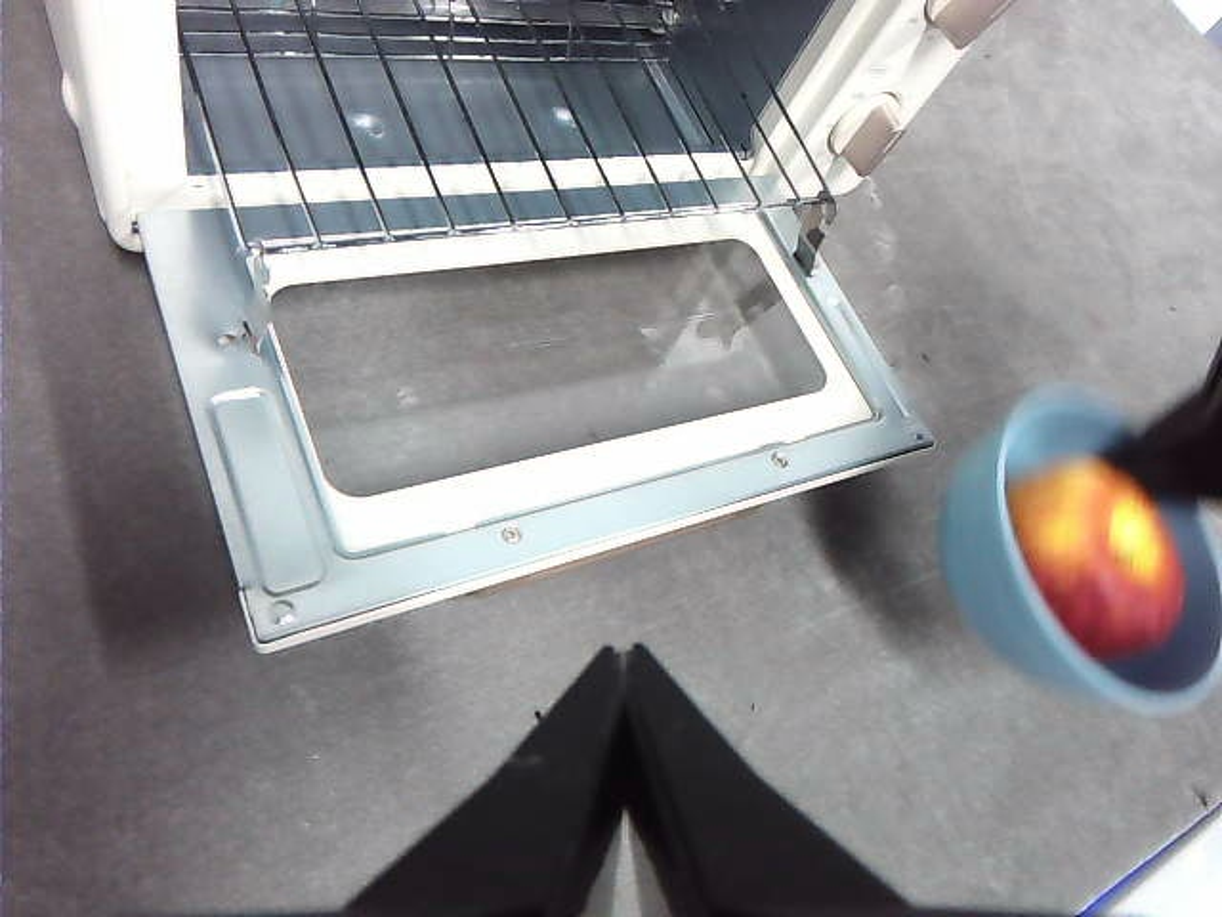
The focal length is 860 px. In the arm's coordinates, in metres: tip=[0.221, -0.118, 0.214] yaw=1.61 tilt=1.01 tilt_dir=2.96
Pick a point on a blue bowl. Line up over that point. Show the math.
Blue bowl: pixel (1054, 425)
Spot straight below the gripper: (433, 894)
Gap right in the image ≈ 0.224 m
Gap up in the image ≈ 0.173 m
Image right, in the arm's axes = (cos(yaw), sin(yaw)) = (cos(1.61), sin(1.61)) = (-0.039, 0.999)
Image up, in the arm's axes = (-sin(yaw), cos(yaw)) = (-0.999, -0.039)
Move = gap right * image right + gap up * image up = 0.224 * (-0.039, 0.999) + 0.173 * (-0.999, -0.039) = (-0.182, 0.217) m
New position = tip + move = (0.221, -0.118) + (-0.182, 0.217) = (0.039, 0.099) m
Distance to move = sqrt((-0.182)^2 + 0.217^2) = 0.283 m
Lined up before the move (within 0.02 m)? 0.283 >= 0.02, so no
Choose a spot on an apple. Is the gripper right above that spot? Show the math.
Apple: pixel (1100, 554)
Spot straight below the gripper: (433, 894)
Gap right in the image ≈ 0.229 m
Gap up in the image ≈ 0.115 m
Image right, in the arm's axes = (cos(yaw), sin(yaw)) = (cos(1.61), sin(1.61)) = (-0.039, 0.999)
Image up, in the arm's axes = (-sin(yaw), cos(yaw)) = (-0.999, -0.039)
Move = gap right * image right + gap up * image up = 0.229 * (-0.039, 0.999) + 0.115 * (-0.999, -0.039) = (-0.124, 0.224) m
New position = tip + move = (0.221, -0.118) + (-0.124, 0.224) = (0.097, 0.106) m
Distance to move = sqrt((-0.124)^2 + 0.224^2) = 0.256 m
Lined up (within 0.02 m)? 0.256 >= 0.02, so no
